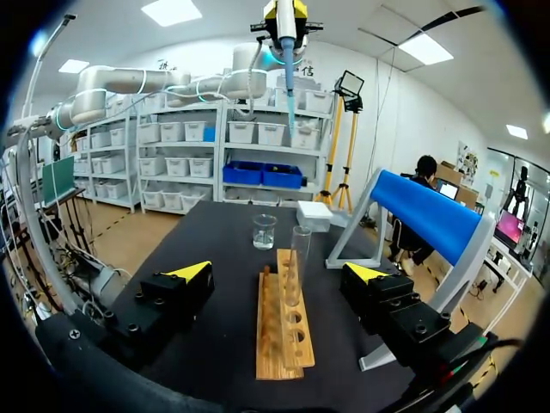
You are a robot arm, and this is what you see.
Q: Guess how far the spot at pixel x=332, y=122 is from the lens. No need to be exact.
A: approx. 1.7 meters
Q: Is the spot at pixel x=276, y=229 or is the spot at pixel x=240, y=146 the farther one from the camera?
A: the spot at pixel x=240, y=146
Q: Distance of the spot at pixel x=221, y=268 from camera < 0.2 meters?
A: no
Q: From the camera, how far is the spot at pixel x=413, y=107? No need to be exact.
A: approx. 2.1 meters
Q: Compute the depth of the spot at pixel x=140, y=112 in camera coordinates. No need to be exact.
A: approx. 1.6 meters
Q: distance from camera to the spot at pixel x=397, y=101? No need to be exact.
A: approx. 2.1 meters
